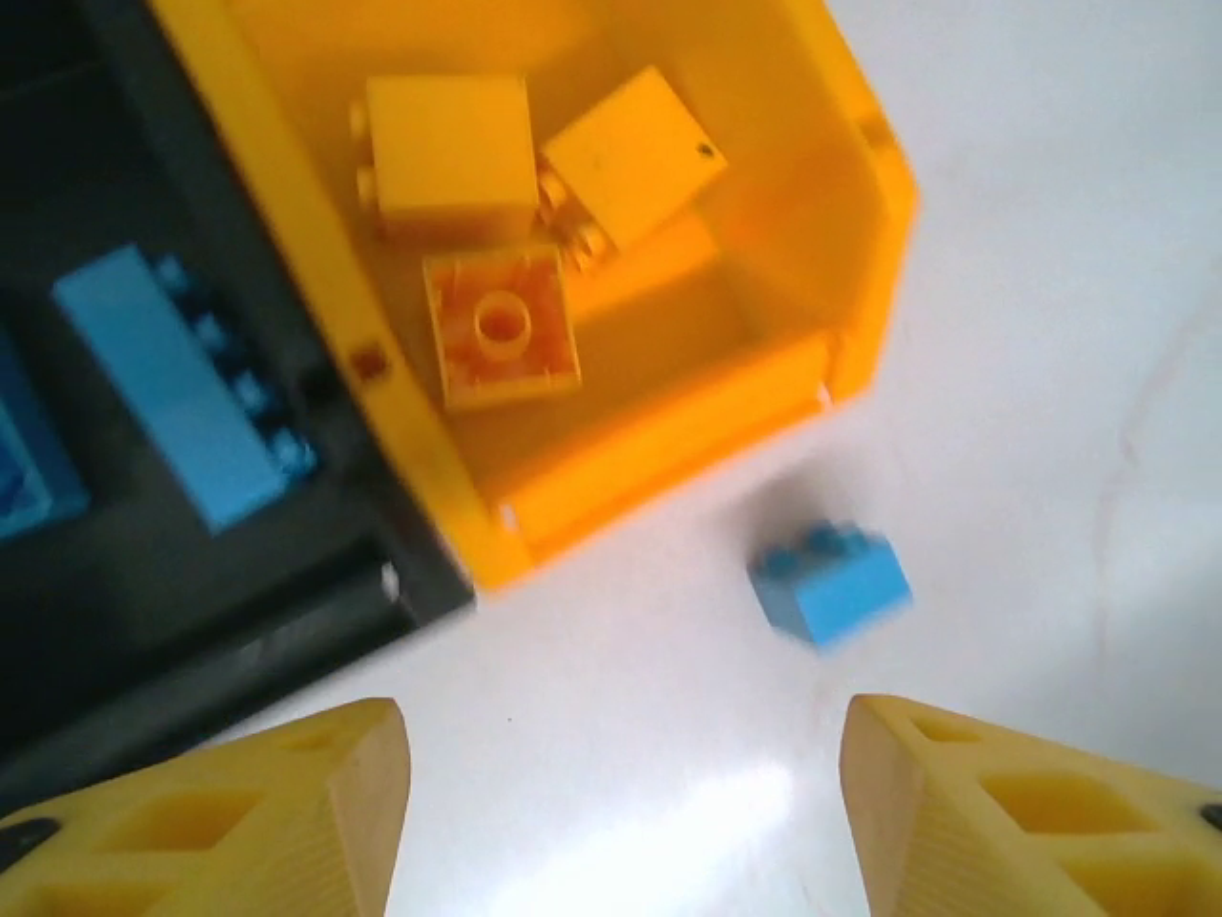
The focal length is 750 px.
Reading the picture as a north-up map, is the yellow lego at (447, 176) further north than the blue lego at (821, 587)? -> Yes
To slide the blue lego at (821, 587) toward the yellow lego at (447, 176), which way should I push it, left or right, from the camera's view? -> Left
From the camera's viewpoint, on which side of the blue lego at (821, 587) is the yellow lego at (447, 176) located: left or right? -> Left
